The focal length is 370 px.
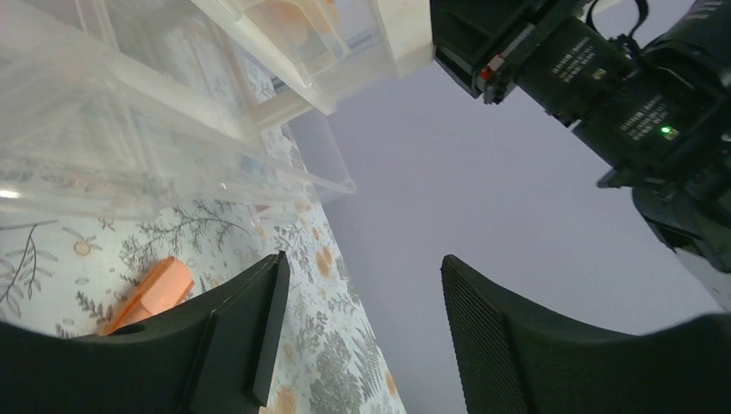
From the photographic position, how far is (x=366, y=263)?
0.716 m

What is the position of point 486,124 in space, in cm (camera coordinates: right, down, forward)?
(21.9, -15.9, 67.9)

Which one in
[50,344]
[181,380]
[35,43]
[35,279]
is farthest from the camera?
[35,279]

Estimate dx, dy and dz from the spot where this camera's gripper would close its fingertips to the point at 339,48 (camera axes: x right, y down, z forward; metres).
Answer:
(-0.015, -0.118, 0.077)

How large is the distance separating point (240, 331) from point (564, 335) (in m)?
0.075

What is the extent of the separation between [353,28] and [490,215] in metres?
0.535

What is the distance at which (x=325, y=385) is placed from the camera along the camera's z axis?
1.304 feet

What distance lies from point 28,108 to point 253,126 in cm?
15.5

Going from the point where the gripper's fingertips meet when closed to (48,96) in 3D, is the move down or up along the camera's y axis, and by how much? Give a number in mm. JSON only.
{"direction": "up", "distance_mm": 66}

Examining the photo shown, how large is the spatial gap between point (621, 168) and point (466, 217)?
0.433 meters

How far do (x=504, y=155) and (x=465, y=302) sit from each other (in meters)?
0.620

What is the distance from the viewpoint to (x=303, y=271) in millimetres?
467

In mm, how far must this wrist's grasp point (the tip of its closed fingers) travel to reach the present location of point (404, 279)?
572

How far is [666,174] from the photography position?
240 mm

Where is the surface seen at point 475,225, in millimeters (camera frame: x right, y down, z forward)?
(199, 27, 683)

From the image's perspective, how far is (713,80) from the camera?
223 mm

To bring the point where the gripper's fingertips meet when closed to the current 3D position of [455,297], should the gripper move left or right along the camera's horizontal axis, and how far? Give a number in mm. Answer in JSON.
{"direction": "right", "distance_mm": 31}

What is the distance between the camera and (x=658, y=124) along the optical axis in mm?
234

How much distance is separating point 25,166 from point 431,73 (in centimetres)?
63.5

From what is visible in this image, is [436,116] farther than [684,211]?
Yes

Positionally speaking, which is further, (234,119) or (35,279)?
(234,119)

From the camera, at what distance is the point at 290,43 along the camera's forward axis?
7.94 inches

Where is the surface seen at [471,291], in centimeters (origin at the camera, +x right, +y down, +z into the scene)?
(2.9, 2.3, 10.3)

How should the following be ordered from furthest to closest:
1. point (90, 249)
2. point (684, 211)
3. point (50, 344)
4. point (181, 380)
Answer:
point (684, 211)
point (90, 249)
point (181, 380)
point (50, 344)

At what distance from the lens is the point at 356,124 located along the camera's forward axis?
0.724 metres

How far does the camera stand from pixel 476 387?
0.328ft

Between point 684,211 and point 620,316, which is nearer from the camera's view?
point 684,211
